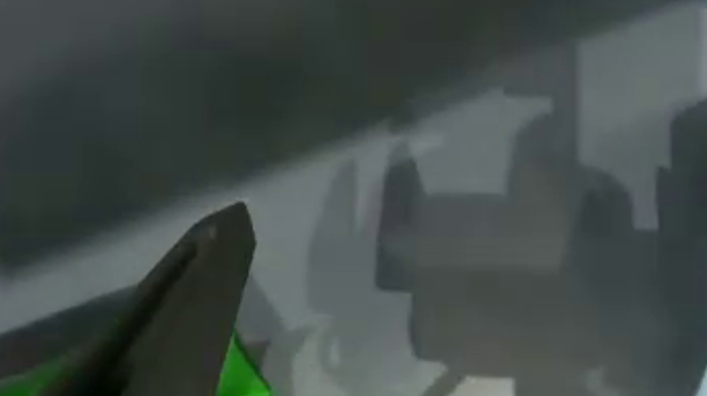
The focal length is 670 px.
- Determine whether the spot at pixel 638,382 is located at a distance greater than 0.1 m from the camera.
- yes
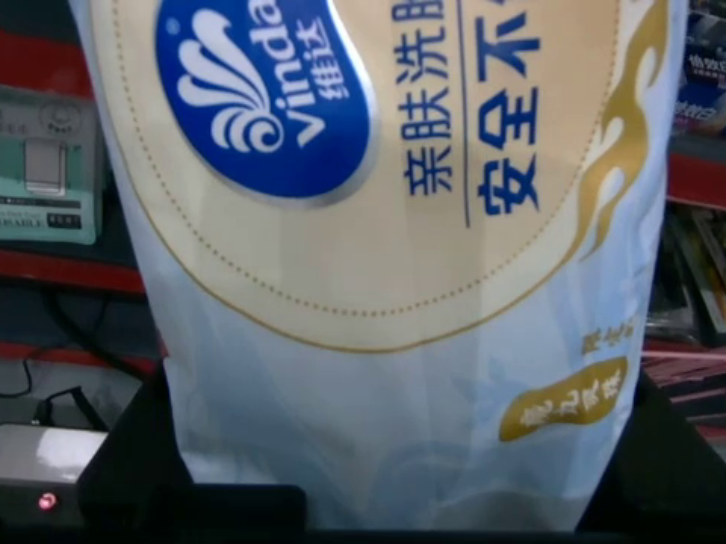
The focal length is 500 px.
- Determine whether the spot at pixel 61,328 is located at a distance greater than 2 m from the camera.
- no
